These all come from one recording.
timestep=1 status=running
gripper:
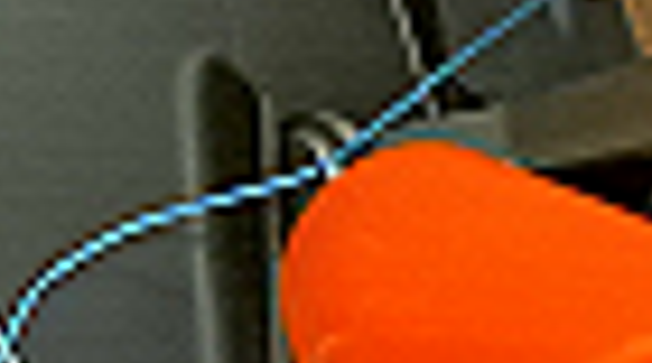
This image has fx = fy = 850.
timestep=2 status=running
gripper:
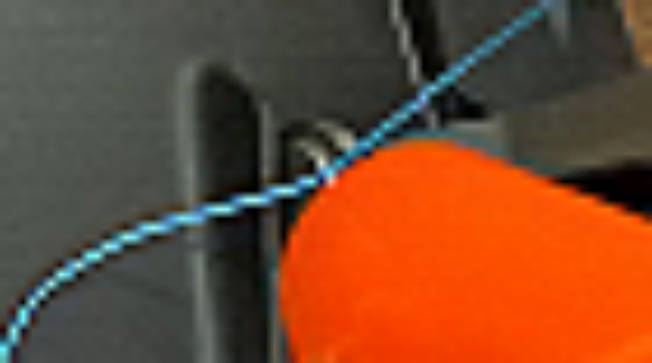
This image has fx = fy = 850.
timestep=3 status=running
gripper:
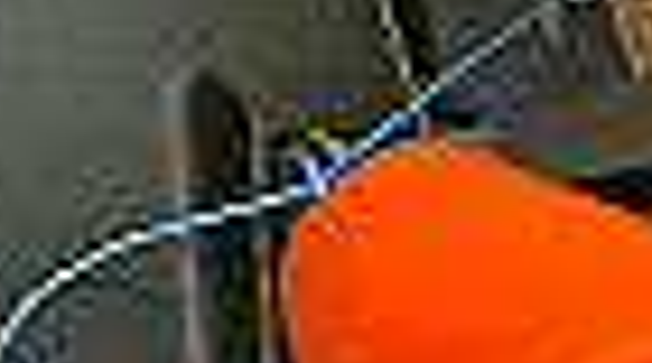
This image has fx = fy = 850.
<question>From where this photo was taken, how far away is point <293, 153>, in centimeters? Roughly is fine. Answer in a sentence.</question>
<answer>Point <293, 153> appears at a camera distance of 46 cm.</answer>
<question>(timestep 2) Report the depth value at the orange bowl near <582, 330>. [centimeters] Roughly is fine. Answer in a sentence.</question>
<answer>The orange bowl near <582, 330> lies at roughly 13 cm from the camera.</answer>
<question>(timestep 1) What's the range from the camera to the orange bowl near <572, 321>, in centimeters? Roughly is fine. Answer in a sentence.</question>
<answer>The distance from the camera to the orange bowl near <572, 321> is 13 cm.</answer>
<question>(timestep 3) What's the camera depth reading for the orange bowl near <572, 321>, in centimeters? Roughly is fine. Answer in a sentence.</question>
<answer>The orange bowl near <572, 321> has a depth from the camera of 13 cm.</answer>
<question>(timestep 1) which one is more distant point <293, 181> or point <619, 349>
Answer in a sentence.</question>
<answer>Given point <293, 181> and point <619, 349>, the farther one from the lens is point <293, 181>.</answer>
